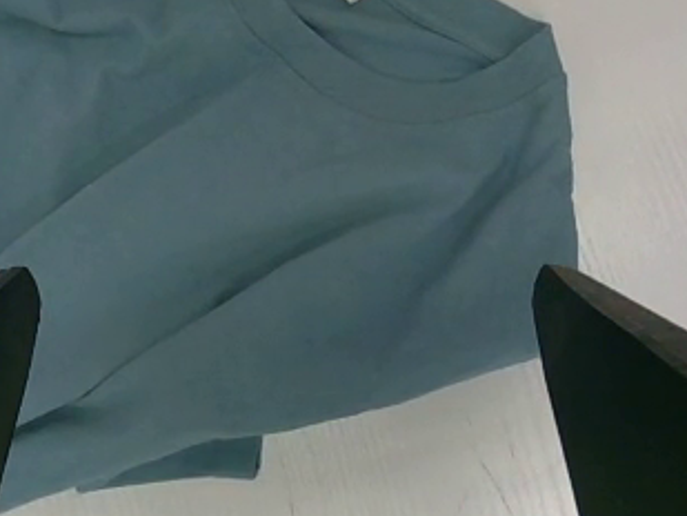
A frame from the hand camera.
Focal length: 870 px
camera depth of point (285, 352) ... 40.9 cm
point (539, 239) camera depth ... 40.1 cm
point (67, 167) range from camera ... 43.3 cm
